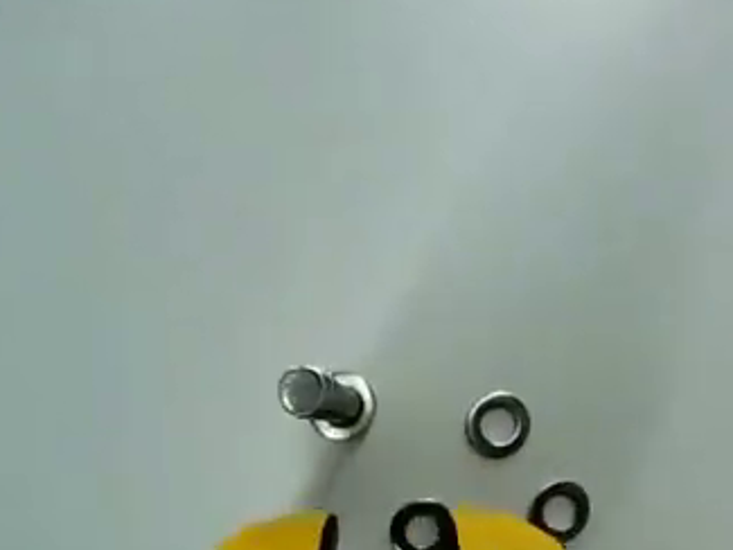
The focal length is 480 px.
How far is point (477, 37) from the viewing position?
184 millimetres

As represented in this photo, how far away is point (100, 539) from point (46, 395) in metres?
0.057

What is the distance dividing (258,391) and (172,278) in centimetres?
5.1

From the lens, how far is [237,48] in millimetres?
192

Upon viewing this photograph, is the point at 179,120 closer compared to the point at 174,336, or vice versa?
the point at 174,336

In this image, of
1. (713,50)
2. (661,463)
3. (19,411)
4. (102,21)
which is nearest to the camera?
(661,463)

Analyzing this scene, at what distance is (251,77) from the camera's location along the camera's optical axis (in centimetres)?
18.5

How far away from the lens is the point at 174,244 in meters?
0.161

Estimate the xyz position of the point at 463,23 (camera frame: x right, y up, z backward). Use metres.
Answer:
(0.042, 0.112, -0.187)

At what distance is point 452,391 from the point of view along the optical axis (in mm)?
138

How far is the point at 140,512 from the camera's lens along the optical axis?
131 mm

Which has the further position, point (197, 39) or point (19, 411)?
point (197, 39)

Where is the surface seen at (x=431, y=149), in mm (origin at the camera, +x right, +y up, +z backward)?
(23, 45, -165)

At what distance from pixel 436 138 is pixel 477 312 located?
0.065 meters

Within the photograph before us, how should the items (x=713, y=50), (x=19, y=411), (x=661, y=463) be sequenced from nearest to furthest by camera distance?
(x=661, y=463), (x=19, y=411), (x=713, y=50)

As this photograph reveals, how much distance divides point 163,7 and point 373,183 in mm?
166

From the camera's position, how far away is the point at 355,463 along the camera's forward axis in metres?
0.133

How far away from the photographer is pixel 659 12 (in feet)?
0.619

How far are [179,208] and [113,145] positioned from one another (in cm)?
5.3

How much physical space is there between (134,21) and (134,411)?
202 millimetres

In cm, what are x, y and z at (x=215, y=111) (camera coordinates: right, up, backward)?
(-6.1, 6.7, -18.0)

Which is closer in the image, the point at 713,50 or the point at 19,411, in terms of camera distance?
the point at 19,411

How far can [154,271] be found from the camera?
0.158m
